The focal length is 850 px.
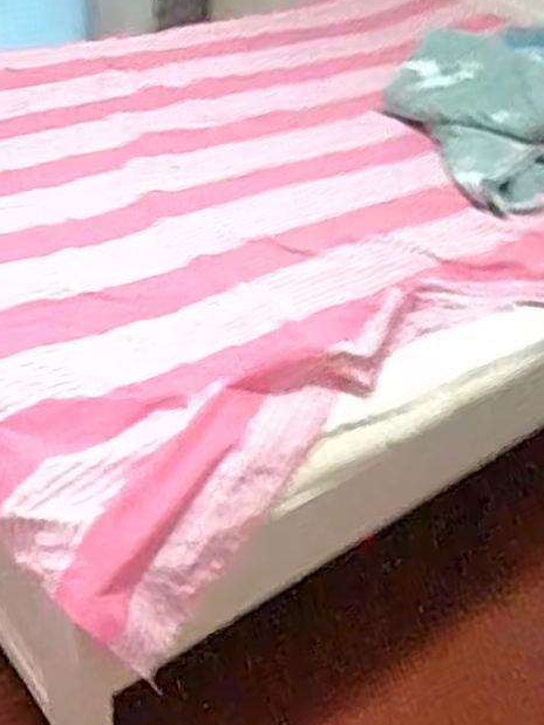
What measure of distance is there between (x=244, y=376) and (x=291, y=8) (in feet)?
4.42

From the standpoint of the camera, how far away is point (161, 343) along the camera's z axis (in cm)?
124.0

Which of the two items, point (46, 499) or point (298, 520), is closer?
point (46, 499)

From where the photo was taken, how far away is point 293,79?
74.35 inches

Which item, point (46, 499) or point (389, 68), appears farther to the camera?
point (389, 68)

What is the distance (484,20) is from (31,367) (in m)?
1.48

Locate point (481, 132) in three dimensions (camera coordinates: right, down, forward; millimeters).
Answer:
(427, -469, 1734)

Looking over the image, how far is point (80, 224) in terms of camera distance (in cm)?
144.1

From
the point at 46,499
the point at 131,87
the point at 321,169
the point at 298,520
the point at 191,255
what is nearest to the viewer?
the point at 46,499

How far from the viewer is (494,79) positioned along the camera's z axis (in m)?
1.77

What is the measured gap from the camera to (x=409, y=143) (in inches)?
68.22

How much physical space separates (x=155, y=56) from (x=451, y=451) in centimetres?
118.9

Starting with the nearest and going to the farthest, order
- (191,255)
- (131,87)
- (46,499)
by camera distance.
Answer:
(46,499), (191,255), (131,87)

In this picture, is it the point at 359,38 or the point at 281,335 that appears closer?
the point at 281,335

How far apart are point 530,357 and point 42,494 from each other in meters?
0.77

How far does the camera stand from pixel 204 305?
1313 millimetres

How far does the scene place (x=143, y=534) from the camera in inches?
38.07

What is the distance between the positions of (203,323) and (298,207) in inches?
14.36

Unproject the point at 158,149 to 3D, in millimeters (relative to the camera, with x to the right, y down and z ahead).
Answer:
(-224, -422, 1679)

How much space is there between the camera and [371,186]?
160.5 centimetres

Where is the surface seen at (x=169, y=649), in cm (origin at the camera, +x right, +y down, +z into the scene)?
(-12.4, 34.8, 104.1)

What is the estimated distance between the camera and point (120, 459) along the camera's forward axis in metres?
1.03

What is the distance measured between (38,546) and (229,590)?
0.27 m
